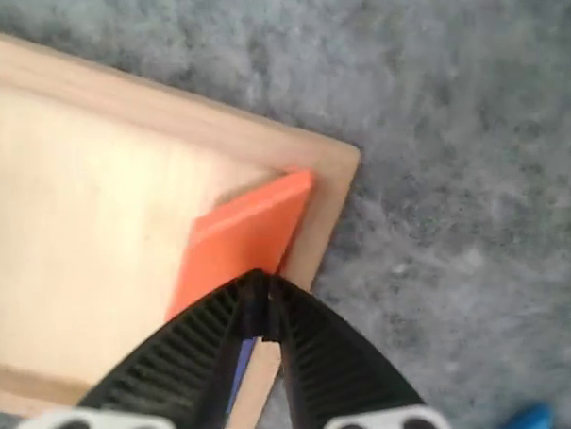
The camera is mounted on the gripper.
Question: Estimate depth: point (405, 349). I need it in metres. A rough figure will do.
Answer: 0.14 metres.

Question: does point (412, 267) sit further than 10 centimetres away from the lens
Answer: Yes.

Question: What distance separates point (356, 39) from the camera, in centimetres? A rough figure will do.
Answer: 10 centimetres.

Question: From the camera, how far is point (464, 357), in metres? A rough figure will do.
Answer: 0.14 metres.

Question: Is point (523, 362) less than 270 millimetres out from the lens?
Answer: Yes.

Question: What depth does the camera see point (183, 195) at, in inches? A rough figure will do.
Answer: 5 inches.

